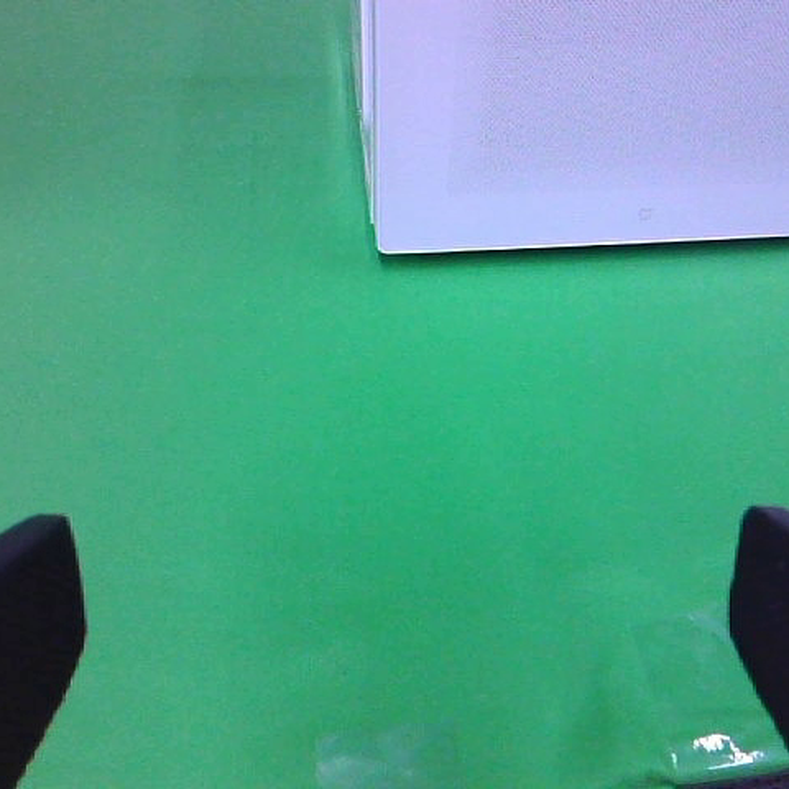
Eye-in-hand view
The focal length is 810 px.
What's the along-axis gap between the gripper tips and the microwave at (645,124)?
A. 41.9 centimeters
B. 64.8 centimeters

A

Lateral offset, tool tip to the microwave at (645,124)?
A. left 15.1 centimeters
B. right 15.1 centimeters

B

